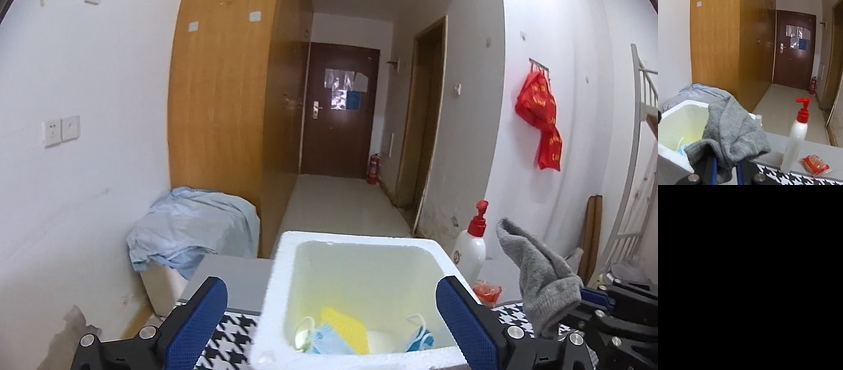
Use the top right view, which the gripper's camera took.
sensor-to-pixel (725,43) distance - 4.4ft
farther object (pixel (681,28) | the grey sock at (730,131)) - Pixel (681,28)
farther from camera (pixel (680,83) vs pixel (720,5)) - Pixel (680,83)
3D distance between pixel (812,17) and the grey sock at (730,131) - 12.9ft
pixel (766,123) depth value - 6.5ft
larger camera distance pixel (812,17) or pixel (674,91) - Pixel (812,17)
